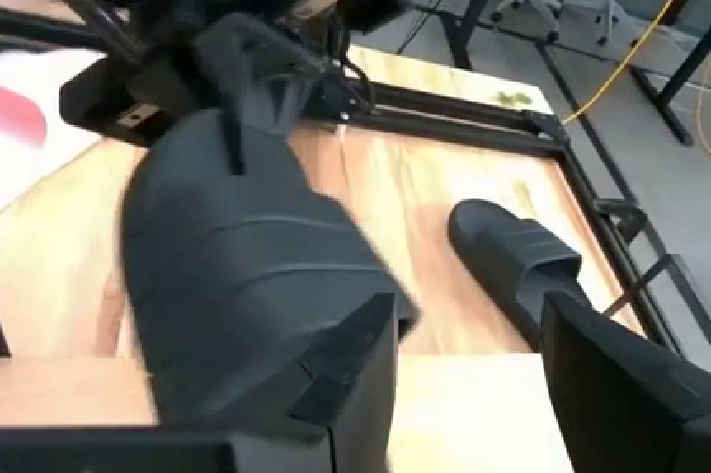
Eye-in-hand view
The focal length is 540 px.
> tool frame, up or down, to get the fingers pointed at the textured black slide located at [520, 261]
Down
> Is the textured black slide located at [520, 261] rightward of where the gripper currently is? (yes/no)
Yes
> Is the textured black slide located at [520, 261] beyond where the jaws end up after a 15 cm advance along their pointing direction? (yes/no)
Yes
